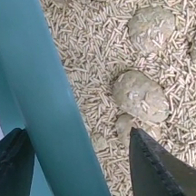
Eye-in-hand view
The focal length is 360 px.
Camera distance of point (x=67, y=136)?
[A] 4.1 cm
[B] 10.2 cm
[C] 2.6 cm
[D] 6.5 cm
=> [B] 10.2 cm
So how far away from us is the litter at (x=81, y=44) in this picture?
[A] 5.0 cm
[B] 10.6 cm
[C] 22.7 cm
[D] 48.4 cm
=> [C] 22.7 cm
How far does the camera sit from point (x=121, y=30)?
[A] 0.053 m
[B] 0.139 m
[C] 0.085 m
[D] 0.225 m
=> [D] 0.225 m
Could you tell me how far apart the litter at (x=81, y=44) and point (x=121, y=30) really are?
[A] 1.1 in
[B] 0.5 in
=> [A] 1.1 in
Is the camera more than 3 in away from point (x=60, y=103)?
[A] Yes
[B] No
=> [A] Yes
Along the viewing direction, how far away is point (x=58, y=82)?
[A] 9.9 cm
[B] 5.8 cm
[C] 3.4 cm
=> [A] 9.9 cm
